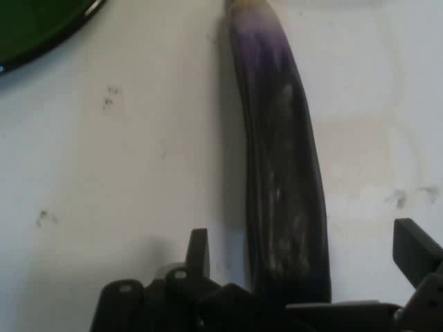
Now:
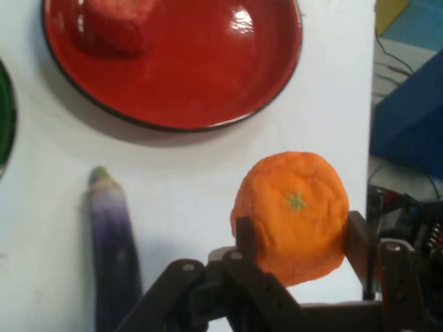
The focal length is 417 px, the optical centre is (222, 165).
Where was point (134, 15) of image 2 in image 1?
out of view
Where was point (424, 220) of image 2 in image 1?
out of view
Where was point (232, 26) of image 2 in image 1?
out of view
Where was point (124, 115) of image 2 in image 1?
out of view
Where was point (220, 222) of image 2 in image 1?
[401, 76]
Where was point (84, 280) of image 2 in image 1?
[219, 133]
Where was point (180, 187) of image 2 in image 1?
[347, 22]
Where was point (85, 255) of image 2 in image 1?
[221, 102]
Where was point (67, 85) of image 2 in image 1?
out of view
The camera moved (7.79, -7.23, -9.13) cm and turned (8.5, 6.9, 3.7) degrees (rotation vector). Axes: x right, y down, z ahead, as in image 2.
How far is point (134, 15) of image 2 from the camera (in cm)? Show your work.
Match in image 1: out of view, so can't triangulate
Depth by eye: about 34.5 cm
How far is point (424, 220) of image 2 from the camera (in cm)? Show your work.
Match in image 1: out of view, so can't triangulate
Depth by eye: about 68.3 cm
